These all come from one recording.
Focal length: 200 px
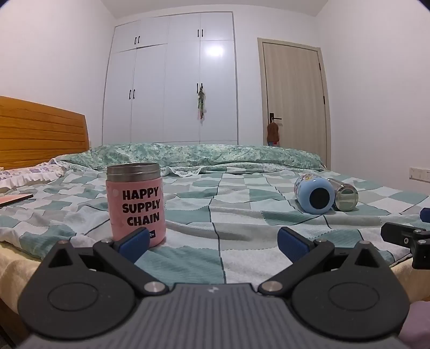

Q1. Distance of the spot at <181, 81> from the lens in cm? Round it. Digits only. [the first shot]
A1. 221

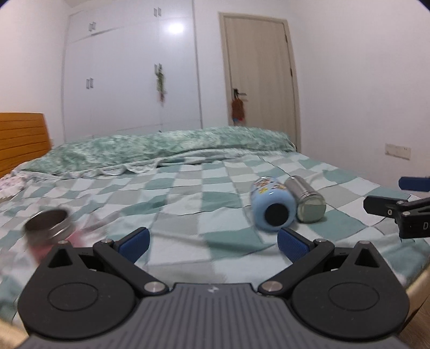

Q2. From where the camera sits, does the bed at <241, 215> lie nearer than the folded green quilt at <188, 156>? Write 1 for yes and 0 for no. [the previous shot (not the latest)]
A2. 1

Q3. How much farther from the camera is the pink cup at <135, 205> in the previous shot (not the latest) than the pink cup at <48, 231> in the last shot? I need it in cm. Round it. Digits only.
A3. 8

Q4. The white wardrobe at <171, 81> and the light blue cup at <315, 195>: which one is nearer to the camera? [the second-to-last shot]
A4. light blue cup

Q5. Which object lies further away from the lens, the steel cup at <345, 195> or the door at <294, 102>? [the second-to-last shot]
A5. door

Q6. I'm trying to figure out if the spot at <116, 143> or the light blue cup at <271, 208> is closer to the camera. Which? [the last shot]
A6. light blue cup at <271, 208>

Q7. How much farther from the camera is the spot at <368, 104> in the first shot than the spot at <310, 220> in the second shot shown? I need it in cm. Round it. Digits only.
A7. 113

